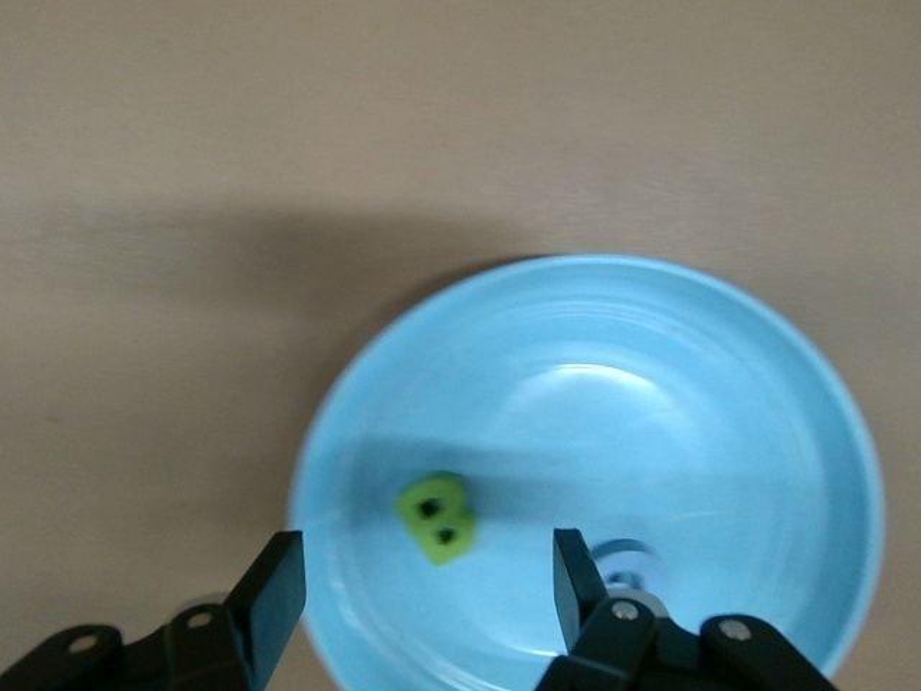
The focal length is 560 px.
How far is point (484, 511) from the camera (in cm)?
20.6
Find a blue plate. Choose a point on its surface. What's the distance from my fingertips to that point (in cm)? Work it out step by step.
Where the fingertips would meet: pixel (427, 550), depth ≈ 16.4 cm
Blue plate: pixel (622, 399), depth ≈ 19.8 cm
Ahead = object depth − fingertip depth = 19.8 − 16.4 = 3.4 cm
Right of the fingertips ≈ 6.7 cm
Down from the fingertips ≈ -4.1 cm
Straight-line distance = √(ahead² + right² + down²) = √(3.4² + 6.7² + (-4.1)²) = 8.6 cm
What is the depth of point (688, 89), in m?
0.187
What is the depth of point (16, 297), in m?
0.200
